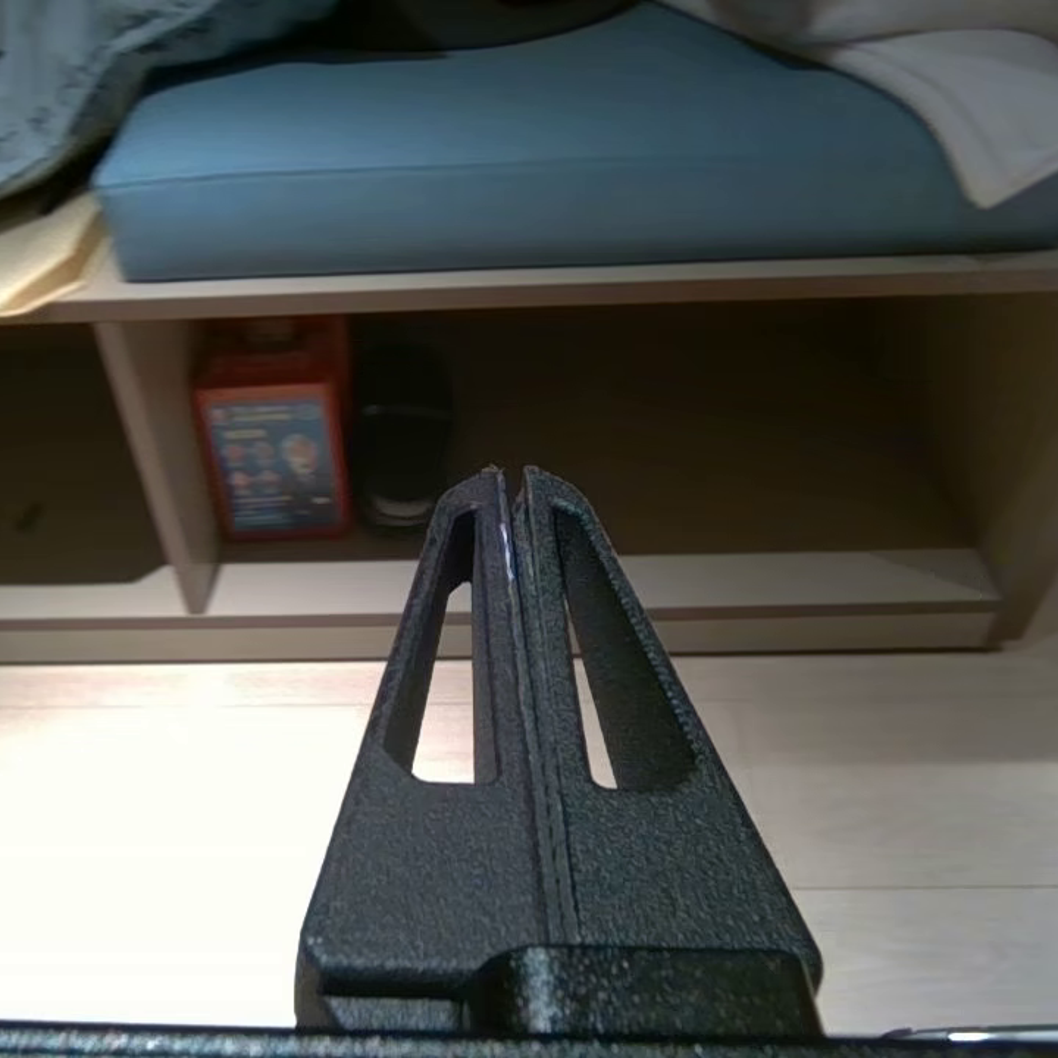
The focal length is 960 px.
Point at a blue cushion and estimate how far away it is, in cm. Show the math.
Location: (629, 141)
Edge pixels: (109, 152), (922, 124)
Apparent span = sqrt((922 - 109)**2 + (152 - 124)**2) = 813 px
Physical span ~ 58.5 cm
Distance = focal length * physical span / apparent span = 960 * 58.5 / 813 = 69.1 cm
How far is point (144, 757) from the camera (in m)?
0.93
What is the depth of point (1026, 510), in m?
0.88
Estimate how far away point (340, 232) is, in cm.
70.4
